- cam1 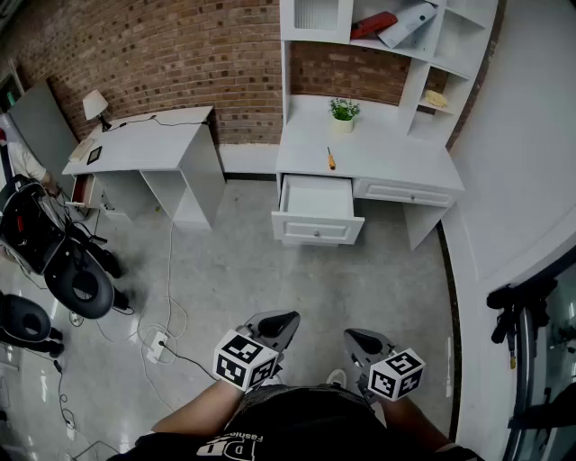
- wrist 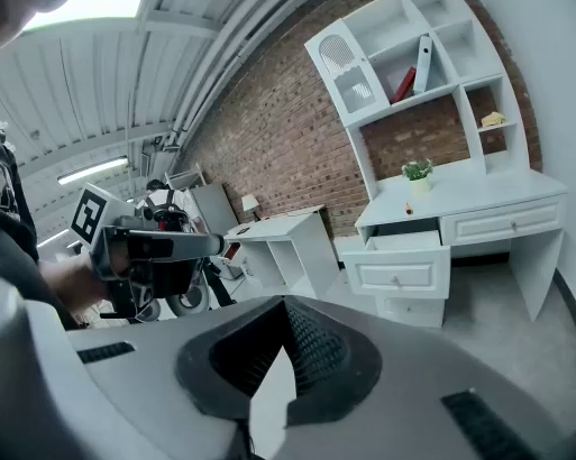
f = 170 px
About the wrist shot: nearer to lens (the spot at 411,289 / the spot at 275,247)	the spot at 411,289
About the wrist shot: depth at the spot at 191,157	9.6 ft
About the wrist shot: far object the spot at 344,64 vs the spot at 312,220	the spot at 312,220
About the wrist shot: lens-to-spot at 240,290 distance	7.2 ft
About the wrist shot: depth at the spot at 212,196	7.9 ft
